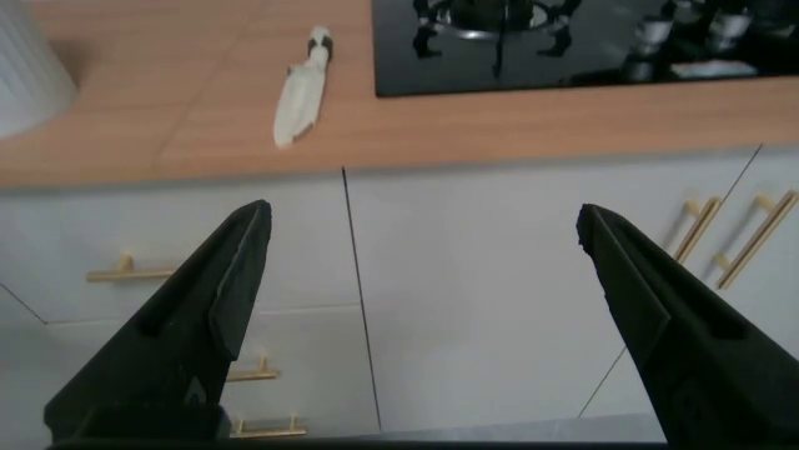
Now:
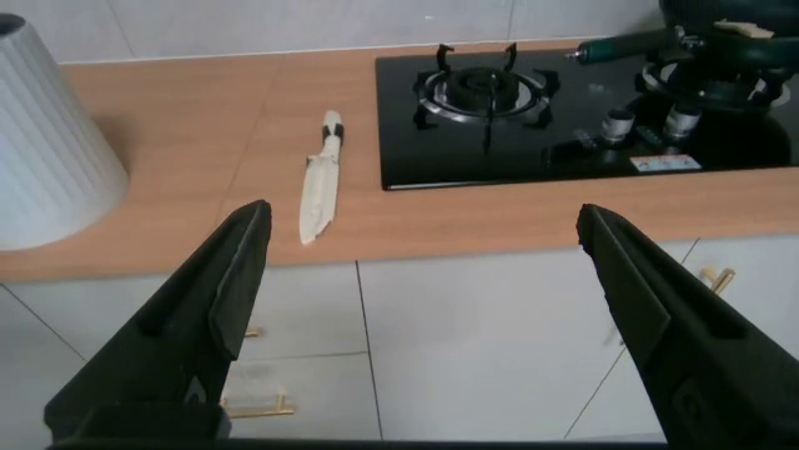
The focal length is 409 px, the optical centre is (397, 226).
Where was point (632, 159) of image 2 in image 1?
[672, 65]
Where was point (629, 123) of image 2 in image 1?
[667, 27]
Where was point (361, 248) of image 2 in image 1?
[348, 151]
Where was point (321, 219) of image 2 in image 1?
[301, 121]
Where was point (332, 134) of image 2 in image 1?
[319, 45]
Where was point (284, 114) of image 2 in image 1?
[265, 35]
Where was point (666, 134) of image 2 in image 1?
[708, 45]
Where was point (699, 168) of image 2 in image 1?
[754, 73]
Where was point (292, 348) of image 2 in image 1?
[273, 297]
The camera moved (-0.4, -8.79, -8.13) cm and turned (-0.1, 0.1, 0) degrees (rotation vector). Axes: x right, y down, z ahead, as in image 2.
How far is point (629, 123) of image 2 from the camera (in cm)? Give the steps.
Same point in image 1: (667, 27)
Lens distortion: small
With the camera's turn undone = (667, 27) rotated by (0.1, -0.1, 0) degrees = (666, 26)
Parallax in y = 26 - 123 = -97 px
Pixels from centre = 26 - 226 = -200 px
Depth = (focal length * move down - pixels from centre * move ahead) / parallax = (409 * (-8.79) - (-200) * (-8.13)) / (-97) = (-3595.11 - 1626) / (-97) = -5221.11 / (-97) = 53.8 cm
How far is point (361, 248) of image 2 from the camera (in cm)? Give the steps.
Same point in image 1: (348, 151)
Lens distortion: small
With the camera's turn undone = (348, 151) rotated by (0.1, -0.1, 0) degrees = (347, 150)
Parallax in y = 150 - 248 = -98 px
Pixels from centre = 150 - 226 = -76 px
Depth = (focal length * move down - pixels from centre * move ahead) / parallax = (409 * (-8.79) - (-76) * (-8.13)) / (-98) = (-3595.11 - 617.88) / (-98) = -4212.99 / (-98) = 43.0 cm
